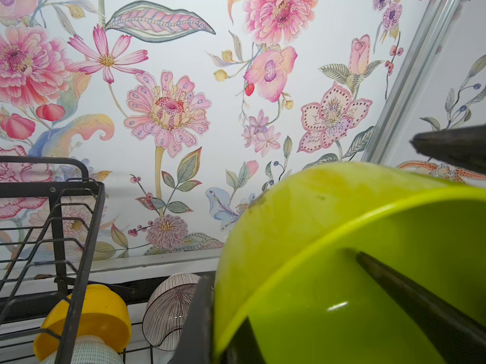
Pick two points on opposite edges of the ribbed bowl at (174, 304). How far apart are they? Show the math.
Actual span ~ 10.8 cm
Opposite edges: (154, 347), (179, 273)
Span in pixels = sqrt((179 - 154)**2 + (347 - 273)**2) = 78 px
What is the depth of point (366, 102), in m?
0.53
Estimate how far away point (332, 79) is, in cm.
48.6
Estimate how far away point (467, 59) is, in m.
0.43
